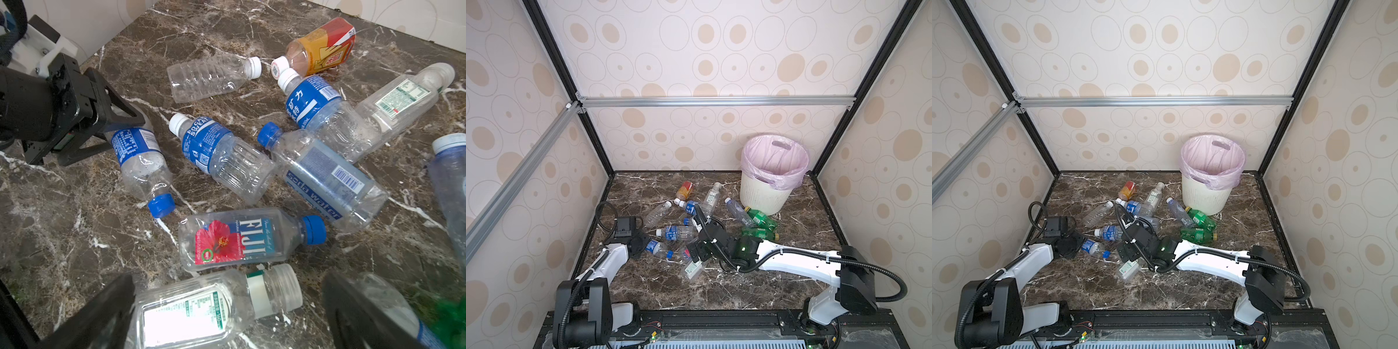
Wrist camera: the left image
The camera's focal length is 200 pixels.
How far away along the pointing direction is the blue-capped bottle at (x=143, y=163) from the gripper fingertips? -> 16.2 cm
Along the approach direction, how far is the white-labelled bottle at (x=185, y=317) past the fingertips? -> 4.3 cm
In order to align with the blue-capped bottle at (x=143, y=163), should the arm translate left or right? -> left
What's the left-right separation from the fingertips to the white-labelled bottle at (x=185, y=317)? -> 3.8 cm left
